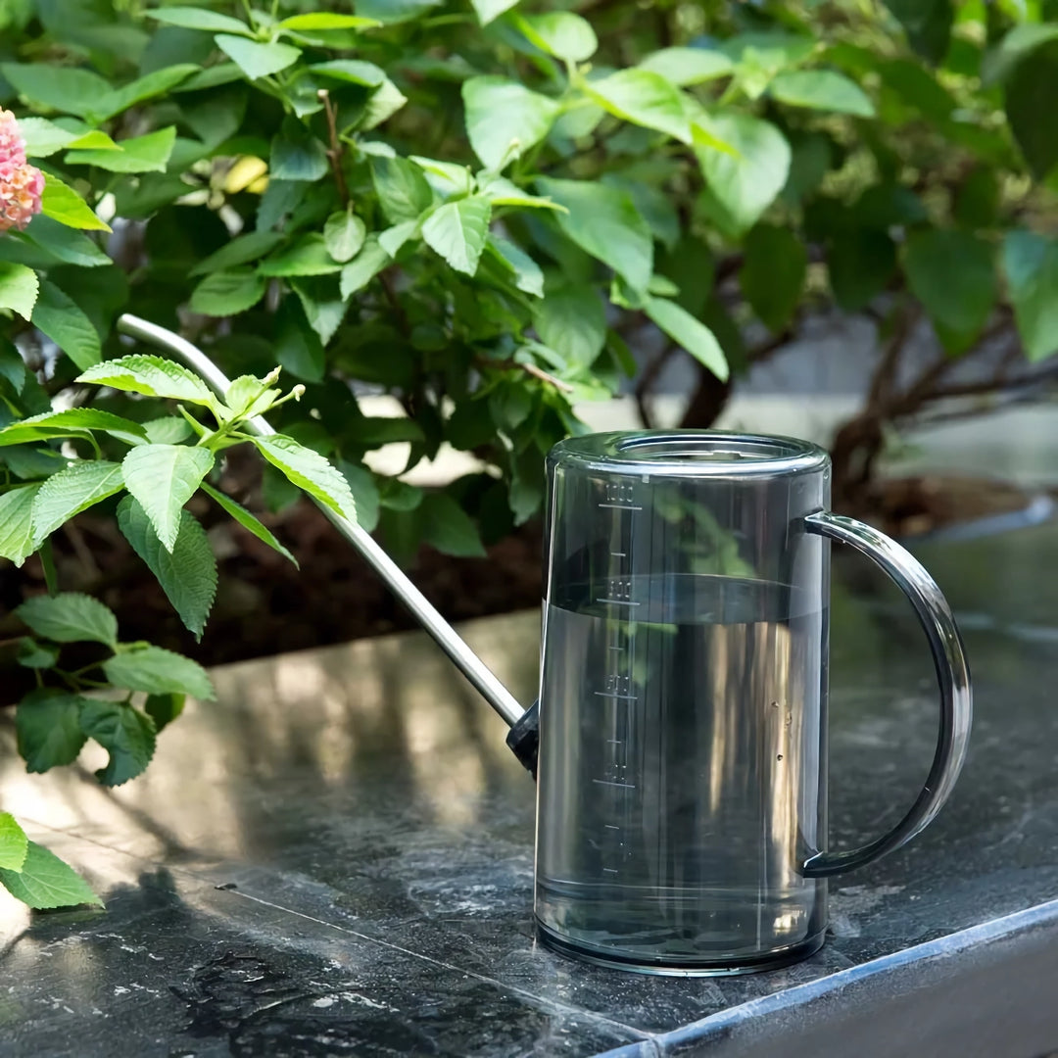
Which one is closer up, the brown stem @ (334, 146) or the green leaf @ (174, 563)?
The green leaf.
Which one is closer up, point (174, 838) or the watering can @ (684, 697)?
The watering can @ (684, 697).
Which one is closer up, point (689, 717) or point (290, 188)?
Point (689, 717).
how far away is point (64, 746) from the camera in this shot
105.9 cm.
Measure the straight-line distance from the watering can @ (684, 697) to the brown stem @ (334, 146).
36.6 cm.
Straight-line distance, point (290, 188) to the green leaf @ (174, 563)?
28.7 cm.
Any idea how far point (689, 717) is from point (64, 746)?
33.8 cm.
